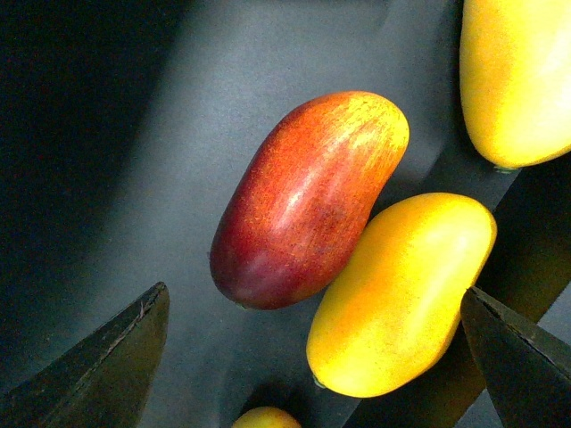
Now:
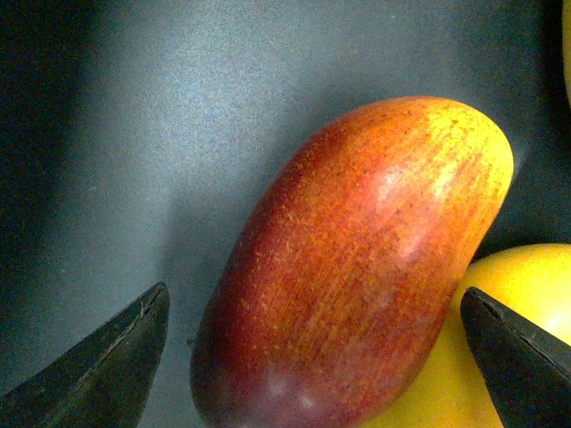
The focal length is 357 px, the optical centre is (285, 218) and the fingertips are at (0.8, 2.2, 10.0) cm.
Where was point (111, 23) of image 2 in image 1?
[189, 33]
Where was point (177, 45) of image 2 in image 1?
[225, 54]
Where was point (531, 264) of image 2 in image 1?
[422, 201]
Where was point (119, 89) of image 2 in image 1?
[186, 78]
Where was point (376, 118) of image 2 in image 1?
[323, 100]
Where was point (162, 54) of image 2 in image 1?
[215, 59]
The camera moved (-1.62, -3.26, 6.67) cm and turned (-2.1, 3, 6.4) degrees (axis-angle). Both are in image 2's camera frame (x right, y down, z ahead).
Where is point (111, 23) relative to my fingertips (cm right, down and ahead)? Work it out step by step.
In image 1: (189, 33)
Lens distortion: small
With the camera's turn undone = (189, 33) rotated by (2.1, -3, -6.4) degrees = (145, 26)
Shift in x = 145 − 111 = 34 px
Pixels from centre = 145 − 285 = -140 px
Depth = (focal length × move right − pixels from centre × move ahead) / shift = (357 × (-1.62) − (-140) × 6.67) / 34 = (-578.34 − (-933.8)) / 34 = 355.46 / 34 = 10.5 cm
Right of the camera = (x − centre x) × depth / focal length = (111 − 285) × 10.5 / 357 = -5.1 cm
Down from the camera = (y − centre y) × depth / focal length = (23 − 218) × 10.5 / 357 = -5.7 cm
From the fingertips = (right, down, depth) − fingertips = (-5.1, -5.7, 10.5) − (0.8, 2.2, 10.0) = (-5.9, -7.9, 0.5) cm
If I closed now, would that point be between the fingertips? no
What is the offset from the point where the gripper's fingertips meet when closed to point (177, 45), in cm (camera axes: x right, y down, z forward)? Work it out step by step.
In image 1: (225, 54)
Lens distortion: small
With the camera's turn undone = (225, 54) rotated by (2.1, -3, -6.4) degrees = (185, 45)
Shift in x = 185 − 177 = 8 px, too small to triangulate
Depth by eye ≈ 11.7 cm
Right of the camera = (x − centre x) × depth / focal length = (177 − 285) × 11.7 / 357 = -3.5 cm
Down from the camera = (y − centre y) × depth / focal length = (45 − 218) × 11.7 / 357 = -5.7 cm
From the fingertips = (right, down, depth) − fingertips = (-3.5, -5.7, 11.7) − (0.8, 2.2, 10.0) = (-4.3, -7.9, 1.7) cm
If I closed now, would that point be between the fingertips? no
